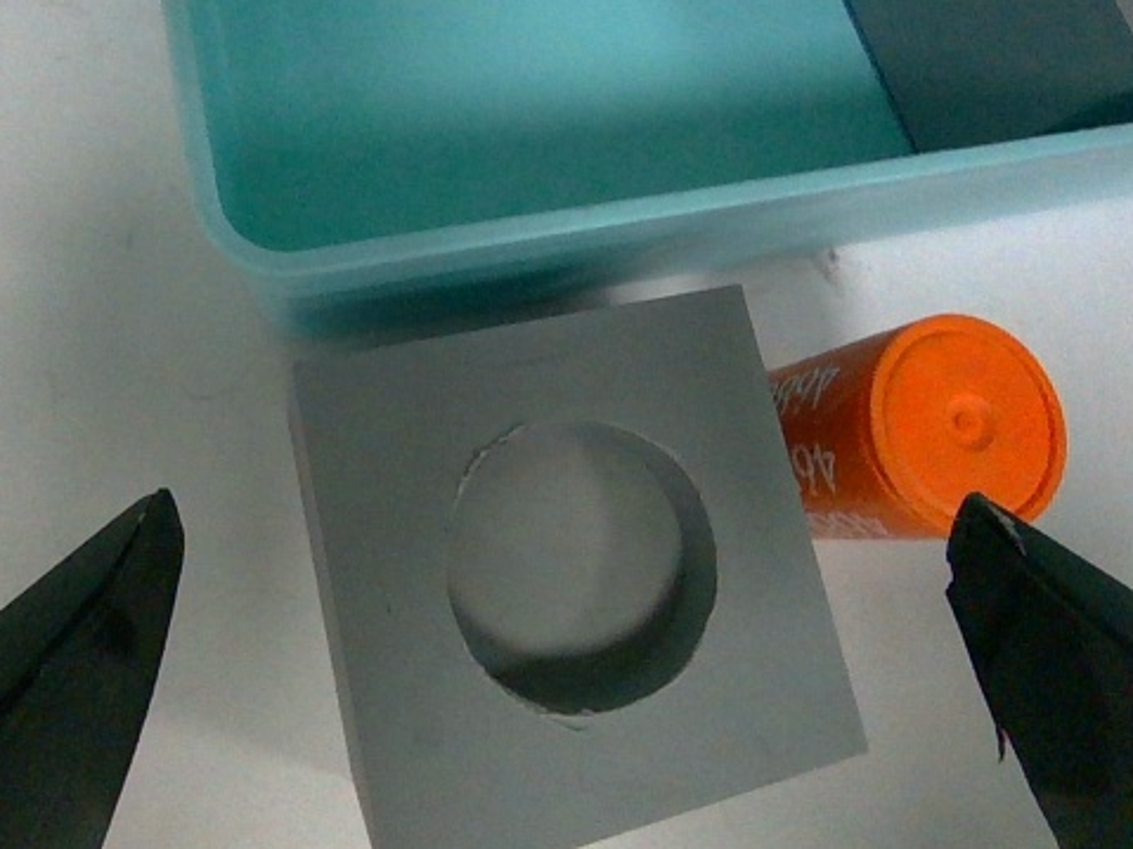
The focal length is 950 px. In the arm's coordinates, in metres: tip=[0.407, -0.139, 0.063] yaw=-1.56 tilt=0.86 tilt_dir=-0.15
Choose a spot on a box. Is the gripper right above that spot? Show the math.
Box: pixel (509, 8)
Going straight down, the gripper lands at: (434, 545)
Offset right in the picture ≈ 0.032 m
Offset up in the picture ≈ 0.159 m
Picture right, in the arm's axes = (cos(yaw), sin(yaw)) = (cos(-1.56), sin(-1.56)) = (0.011, -1.000)
Picture up, in the arm's axes = (-sin(yaw), cos(yaw)) = (1.000, 0.011)
Move = offset right × picture right + offset up × picture up = 0.032 × (0.011, -1.000) + 0.159 × (1.000, 0.011) = (0.159, -0.030) m
New position = tip + move = (0.407, -0.139) + (0.159, -0.030) = (0.566, -0.169) m
Distance to move = √(0.159² + (-0.030)²) = 0.162 m
Lined up (within 0.02 m)? 0.162 ≥ 0.02, so no
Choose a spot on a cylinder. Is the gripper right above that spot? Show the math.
Cylinder: pixel (923, 436)
Going straight down, the gripper lands at: (434, 545)
Offset right in the picture ≈ 0.097 m
Offset up in the picture ≈ 0.023 m
Picture right, in the arm's axes = (cos(yaw), sin(yaw)) = (cos(-1.56), sin(-1.56)) = (0.011, -1.000)
Picture up, in the arm's axes = (-sin(yaw), cos(yaw)) = (1.000, 0.011)
Move = offset right × picture right + offset up × picture up = 0.097 × (0.011, -1.000) + 0.023 × (1.000, 0.011) = (0.024, -0.097) m
New position = tip + move = (0.407, -0.139) + (0.024, -0.097) = (0.431, -0.236) m
Distance to move = √(0.024² + (-0.097)²) = 0.100 m
Lined up (within 0.02 m)? 0.100 ≥ 0.02, so no
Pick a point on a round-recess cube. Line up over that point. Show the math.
Round-recess cube: pixel (578, 571)
Going straight down, the gripper lands at: (434, 545)
Offset right in the picture ≈ 0.028 m
Offset up in the picture ≈ -0.003 m
Picture right, in the arm's axes = (cos(yaw), sin(yaw)) = (cos(-1.56), sin(-1.56)) = (0.011, -1.000)
Picture up, in the arm's axes = (-sin(yaw), cos(yaw)) = (1.000, 0.011)
Move = offset right × picture right + offset up × picture up = 0.028 × (0.011, -1.000) + (-0.003) × (1.000, 0.011) = (-0.003, -0.028) m
New position = tip + move = (0.407, -0.139) + (-0.003, -0.028) = (0.404, -0.167) m
Distance to move = √((-0.003)² + (-0.028)²) = 0.028 m
Lined up before moving (within 0.02 m)? 0.028 ≥ 0.02, so no
